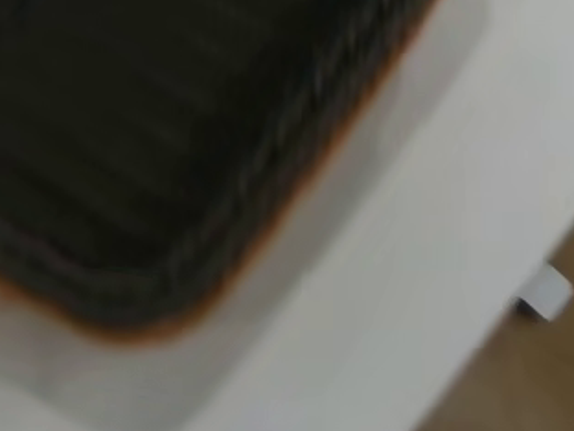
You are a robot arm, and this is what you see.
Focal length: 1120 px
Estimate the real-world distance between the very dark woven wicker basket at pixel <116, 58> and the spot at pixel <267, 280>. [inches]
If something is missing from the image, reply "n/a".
~4.7 in.

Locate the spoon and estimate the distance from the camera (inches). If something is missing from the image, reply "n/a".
n/a

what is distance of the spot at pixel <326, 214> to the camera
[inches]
~20.6 in.

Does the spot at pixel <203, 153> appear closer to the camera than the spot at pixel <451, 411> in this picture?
Yes.

